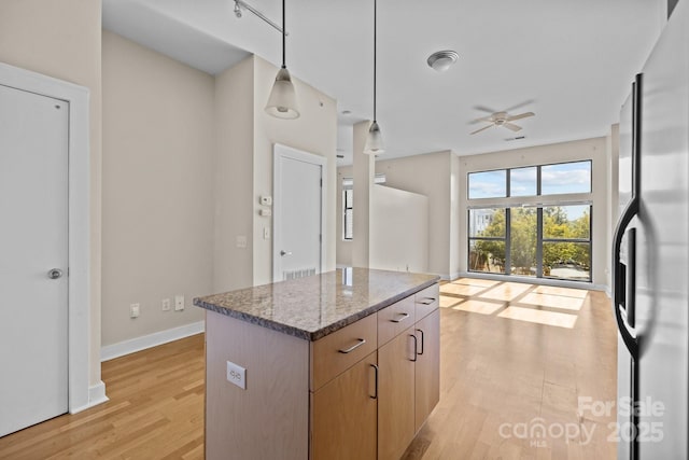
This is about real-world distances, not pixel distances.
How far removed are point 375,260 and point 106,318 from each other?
3.79 meters

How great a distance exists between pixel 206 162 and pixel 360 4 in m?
2.26

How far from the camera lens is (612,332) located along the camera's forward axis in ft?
12.1

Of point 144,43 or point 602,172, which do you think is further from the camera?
point 602,172

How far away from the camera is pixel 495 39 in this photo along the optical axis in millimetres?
2963

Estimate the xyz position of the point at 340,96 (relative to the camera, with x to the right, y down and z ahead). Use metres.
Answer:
(-0.05, -1.79, 4.25)

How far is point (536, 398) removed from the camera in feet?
7.68

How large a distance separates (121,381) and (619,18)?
5.05m

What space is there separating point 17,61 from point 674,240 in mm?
3108

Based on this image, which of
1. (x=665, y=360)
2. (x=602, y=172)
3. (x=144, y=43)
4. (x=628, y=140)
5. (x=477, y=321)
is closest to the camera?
(x=665, y=360)

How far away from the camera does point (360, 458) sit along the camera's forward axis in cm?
129

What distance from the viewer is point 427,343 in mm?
1882

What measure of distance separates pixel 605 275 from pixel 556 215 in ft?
4.61

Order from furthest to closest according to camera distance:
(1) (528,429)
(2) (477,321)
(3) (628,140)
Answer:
(2) (477,321), (1) (528,429), (3) (628,140)

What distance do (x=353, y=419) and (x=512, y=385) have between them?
6.20ft

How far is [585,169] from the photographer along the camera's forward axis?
6.32 meters

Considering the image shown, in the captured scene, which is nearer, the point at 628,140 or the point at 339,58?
the point at 628,140

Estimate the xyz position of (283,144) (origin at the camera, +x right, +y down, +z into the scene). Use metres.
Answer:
(-0.69, -0.96, 3.57)

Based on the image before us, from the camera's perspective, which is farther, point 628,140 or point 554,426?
point 554,426

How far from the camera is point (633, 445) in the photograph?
1000mm

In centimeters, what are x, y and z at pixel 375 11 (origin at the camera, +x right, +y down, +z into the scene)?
(24, -169, 245)

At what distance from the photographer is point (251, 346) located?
124cm

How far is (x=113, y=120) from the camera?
289 cm
